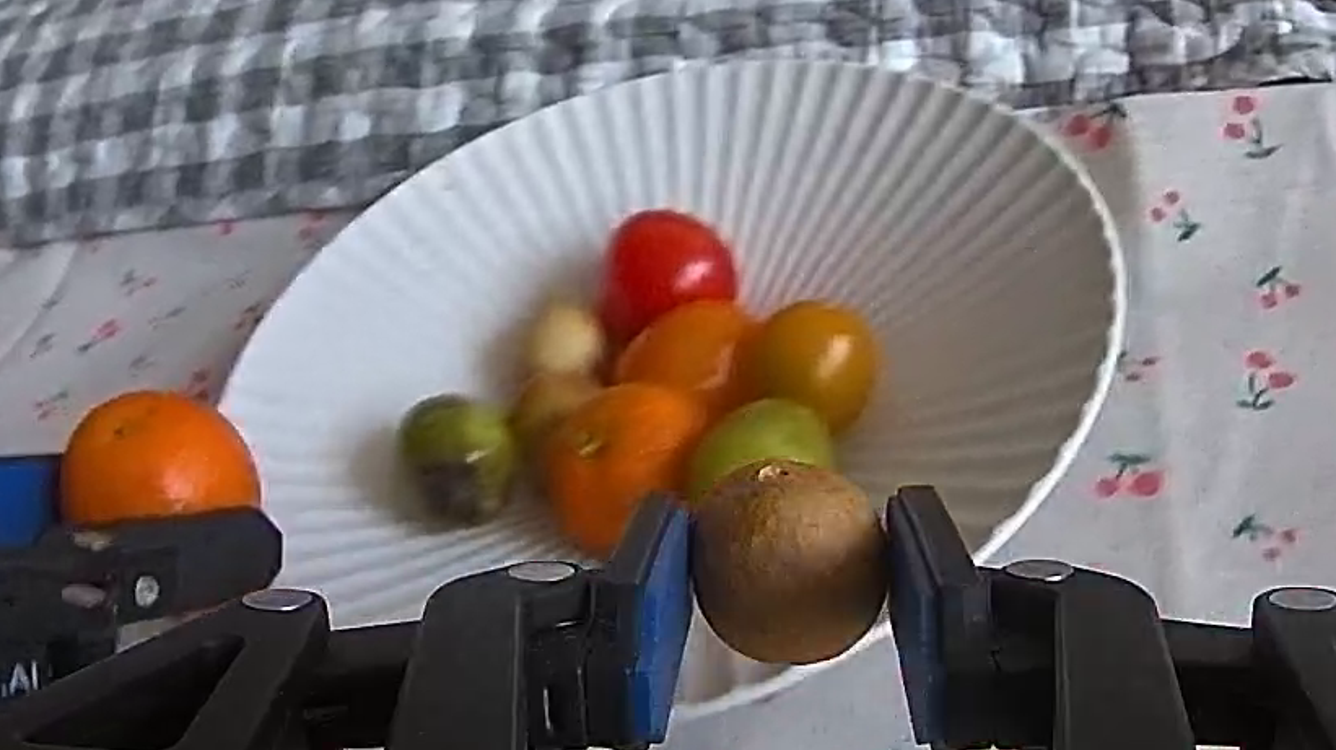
Input: If the picture were flipped upside down, would the small brown kiwi-like fruit at (786, 537) be below the red tomato at (669, 257)?
Output: No.
Input: Which word wrongly describes where the orange at (144, 456) is relative to the small brown kiwi-like fruit at (786, 537), right or left?
Output: Right.
Input: Rebuilding this photo as paper cutout layers, should the orange at (144, 456) be placed behind the small brown kiwi-like fruit at (786, 537)?
Output: Yes.
Input: If you sort the small brown kiwi-like fruit at (786, 537) and the orange at (144, 456) by x ascending, which is at index 0, the small brown kiwi-like fruit at (786, 537) or the orange at (144, 456)?
Output: The orange.
Input: If the true camera distance of the red tomato at (669, 257) were mistakenly recorded as the distance of the small brown kiwi-like fruit at (786, 537), would the recorded value for the small brown kiwi-like fruit at (786, 537) be too high or too low?
Output: Too high.
